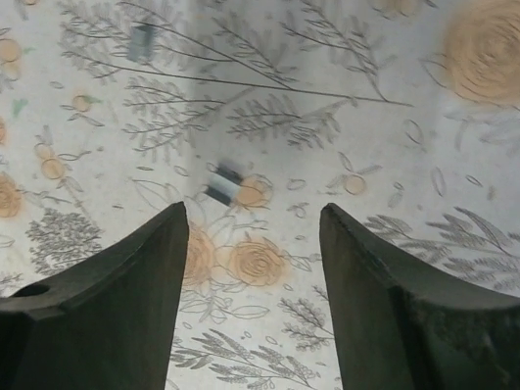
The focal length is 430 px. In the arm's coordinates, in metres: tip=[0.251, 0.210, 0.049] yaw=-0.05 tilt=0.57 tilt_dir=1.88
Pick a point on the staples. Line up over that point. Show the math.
Staples: at (227, 184)
Where the gripper would land: (275, 166)
Gap right in the picture ≈ -0.022 m
Gap up in the picture ≈ -0.011 m
Picture right, in the arm's axes = (cos(yaw), sin(yaw)) = (cos(-0.05), sin(-0.05)) = (0.999, -0.050)
Picture up, in the arm's axes = (-sin(yaw), cos(yaw)) = (0.050, 0.999)
Move = gap right × picture right + gap up × picture up = -0.022 × (0.999, -0.050) + (-0.011) × (0.050, 0.999) = (-0.023, -0.010) m
New position = tip + move = (0.251, 0.210) + (-0.023, -0.010) = (0.228, 0.200) m
Distance to move = √((-0.023)² + (-0.010)²) = 0.025 m
Lined up before moving (within 0.02 m)? 0.025 ≥ 0.02, so no
